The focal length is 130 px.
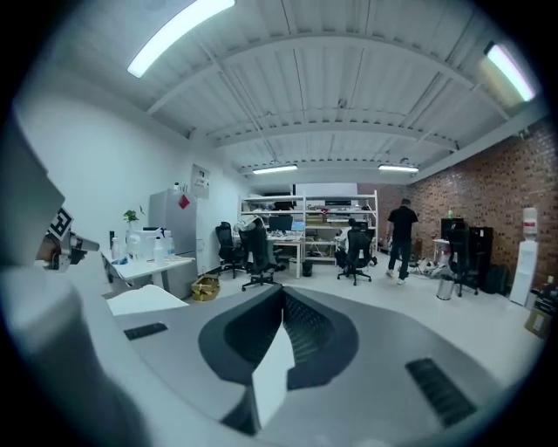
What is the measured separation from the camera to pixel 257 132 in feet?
7.240

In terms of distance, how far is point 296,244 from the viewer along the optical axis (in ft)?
8.189

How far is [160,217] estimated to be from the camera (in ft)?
4.237

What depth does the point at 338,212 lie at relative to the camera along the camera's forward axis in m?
3.279

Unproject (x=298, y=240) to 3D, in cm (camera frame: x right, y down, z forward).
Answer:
(34.6, 34.8, 264.5)

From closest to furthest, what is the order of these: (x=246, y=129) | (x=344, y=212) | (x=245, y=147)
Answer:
(x=246, y=129) < (x=245, y=147) < (x=344, y=212)

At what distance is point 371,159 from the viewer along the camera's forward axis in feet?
9.675

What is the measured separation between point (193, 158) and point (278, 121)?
5.443ft

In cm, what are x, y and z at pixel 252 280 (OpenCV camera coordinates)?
(-54.6, 106.2, 228.3)

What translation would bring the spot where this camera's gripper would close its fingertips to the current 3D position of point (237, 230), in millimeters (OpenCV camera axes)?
(-612, 50, 1666)

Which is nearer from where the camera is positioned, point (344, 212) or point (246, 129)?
point (246, 129)

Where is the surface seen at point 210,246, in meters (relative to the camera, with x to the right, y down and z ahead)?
(-1.454, 0.471, 2.454)

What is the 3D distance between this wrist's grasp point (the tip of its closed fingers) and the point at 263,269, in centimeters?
186.5

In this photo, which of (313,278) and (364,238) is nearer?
(364,238)

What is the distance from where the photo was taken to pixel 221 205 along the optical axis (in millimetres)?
2829

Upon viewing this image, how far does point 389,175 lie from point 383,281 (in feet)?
10.787

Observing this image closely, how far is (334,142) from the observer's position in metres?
2.519

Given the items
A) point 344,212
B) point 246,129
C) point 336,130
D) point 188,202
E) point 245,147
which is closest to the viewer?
point 188,202

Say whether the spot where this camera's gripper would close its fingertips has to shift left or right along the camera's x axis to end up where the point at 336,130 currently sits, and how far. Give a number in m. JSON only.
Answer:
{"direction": "right", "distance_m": 0.964}

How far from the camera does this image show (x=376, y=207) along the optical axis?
294.8cm

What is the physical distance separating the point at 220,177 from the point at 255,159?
125.5 centimetres

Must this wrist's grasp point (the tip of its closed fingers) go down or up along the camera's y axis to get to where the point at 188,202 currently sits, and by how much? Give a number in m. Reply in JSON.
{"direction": "up", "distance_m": 0.343}

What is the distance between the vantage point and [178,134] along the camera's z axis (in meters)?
1.689

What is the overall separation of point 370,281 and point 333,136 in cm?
297.4

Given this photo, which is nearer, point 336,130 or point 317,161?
point 336,130

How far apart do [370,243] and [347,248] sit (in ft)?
1.517

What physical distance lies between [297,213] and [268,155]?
1750 mm
